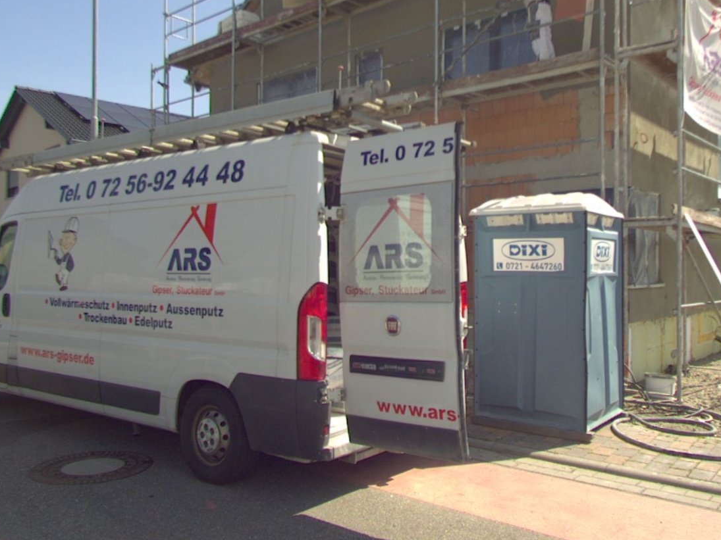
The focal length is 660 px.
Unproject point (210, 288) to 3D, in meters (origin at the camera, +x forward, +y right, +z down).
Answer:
(4.59, -1.04, 0.12)

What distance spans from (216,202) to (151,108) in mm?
12223

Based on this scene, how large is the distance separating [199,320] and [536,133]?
6.76 metres

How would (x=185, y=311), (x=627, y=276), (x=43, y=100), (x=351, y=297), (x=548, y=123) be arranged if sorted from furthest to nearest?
(x=43, y=100) > (x=548, y=123) > (x=627, y=276) > (x=185, y=311) > (x=351, y=297)

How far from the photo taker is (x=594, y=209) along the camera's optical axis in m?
5.82

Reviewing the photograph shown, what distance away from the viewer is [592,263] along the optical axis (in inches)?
228

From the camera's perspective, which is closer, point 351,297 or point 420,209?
point 420,209

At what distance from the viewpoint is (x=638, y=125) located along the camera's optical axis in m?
8.92

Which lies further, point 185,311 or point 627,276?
point 627,276

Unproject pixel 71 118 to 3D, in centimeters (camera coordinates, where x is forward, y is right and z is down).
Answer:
(2248, -980, -501)

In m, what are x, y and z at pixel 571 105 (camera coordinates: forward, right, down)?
(9.34, 3.06, -2.31)

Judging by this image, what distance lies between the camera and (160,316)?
489 cm

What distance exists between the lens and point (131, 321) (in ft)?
16.8

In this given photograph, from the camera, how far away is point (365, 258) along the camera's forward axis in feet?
13.0

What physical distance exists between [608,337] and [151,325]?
13.4ft

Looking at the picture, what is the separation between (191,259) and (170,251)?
9.5 inches

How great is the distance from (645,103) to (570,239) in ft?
14.7

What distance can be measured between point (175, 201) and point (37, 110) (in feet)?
65.8

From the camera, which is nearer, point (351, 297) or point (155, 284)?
point (351, 297)

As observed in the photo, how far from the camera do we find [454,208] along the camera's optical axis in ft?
11.7

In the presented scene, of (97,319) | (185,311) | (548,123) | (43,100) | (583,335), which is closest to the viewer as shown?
(185,311)

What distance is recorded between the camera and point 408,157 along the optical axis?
150 inches

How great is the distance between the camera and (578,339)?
581 centimetres
